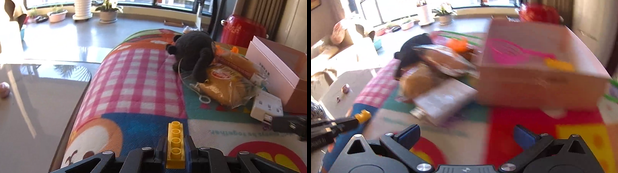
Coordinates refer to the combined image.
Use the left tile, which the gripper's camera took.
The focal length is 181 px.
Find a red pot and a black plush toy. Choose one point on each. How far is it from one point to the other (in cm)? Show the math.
Red pot: at (243, 30), depth ≈ 89.6 cm
Black plush toy: at (195, 51), depth ≈ 27.6 cm
Gap in the image plane ≈ 45.7 cm
Depth gap = 89.6 - 27.6 = 62.0 cm
Total distance = sqrt(gap in the image plane^2 + depth gap^2) = sqrt(45.7^2 + 62.0^2) = 77.0 cm
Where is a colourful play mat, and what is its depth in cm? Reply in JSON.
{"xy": [135, 82], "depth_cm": 27.6}
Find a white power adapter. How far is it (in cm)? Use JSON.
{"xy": [266, 106], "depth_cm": 23.4}
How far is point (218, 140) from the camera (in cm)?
20.8
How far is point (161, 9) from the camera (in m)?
2.53
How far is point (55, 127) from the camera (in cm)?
31.8
